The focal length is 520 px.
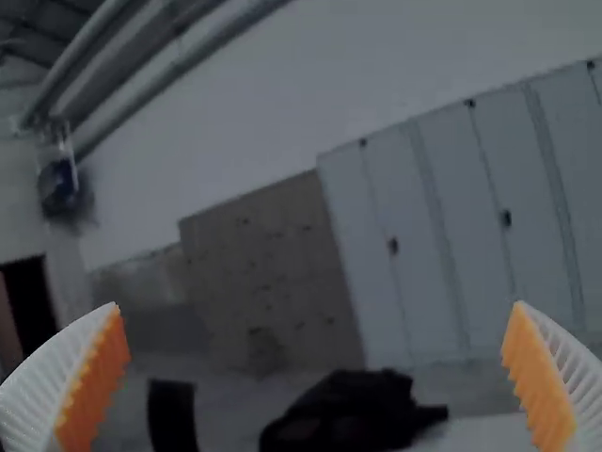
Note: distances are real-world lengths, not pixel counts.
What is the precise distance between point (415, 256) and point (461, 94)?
49.25 inches

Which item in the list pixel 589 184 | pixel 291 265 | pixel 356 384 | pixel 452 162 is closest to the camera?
pixel 356 384

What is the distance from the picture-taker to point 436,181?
345.7cm

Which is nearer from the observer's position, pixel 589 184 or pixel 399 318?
pixel 589 184

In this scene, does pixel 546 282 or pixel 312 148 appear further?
pixel 312 148

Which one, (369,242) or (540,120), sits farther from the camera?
(369,242)

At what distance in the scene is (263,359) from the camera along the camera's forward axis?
488.8 cm

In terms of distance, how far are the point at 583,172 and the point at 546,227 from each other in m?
0.47

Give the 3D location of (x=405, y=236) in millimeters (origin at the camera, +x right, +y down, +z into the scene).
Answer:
(707, 8, 3726)

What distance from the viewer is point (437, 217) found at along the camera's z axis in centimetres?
352.2

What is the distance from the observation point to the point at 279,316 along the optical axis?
15.298 ft

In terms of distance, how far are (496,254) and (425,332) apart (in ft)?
2.80

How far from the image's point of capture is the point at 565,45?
252.1 centimetres

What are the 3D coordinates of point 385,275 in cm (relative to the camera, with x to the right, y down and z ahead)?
(57.6, 29.6, 386.2)

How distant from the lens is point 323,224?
13.708ft

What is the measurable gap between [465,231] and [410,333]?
0.93 metres

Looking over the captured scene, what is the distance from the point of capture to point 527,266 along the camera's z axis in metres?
3.18

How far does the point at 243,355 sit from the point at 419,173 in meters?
2.61

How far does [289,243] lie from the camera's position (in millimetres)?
4426

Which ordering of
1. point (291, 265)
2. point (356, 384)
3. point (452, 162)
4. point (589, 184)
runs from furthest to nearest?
point (291, 265)
point (452, 162)
point (589, 184)
point (356, 384)

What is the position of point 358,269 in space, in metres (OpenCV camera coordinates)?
(0.389, 0.260, 3.986)

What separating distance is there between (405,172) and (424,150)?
0.23 metres

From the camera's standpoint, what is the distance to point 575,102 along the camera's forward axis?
2.66 meters
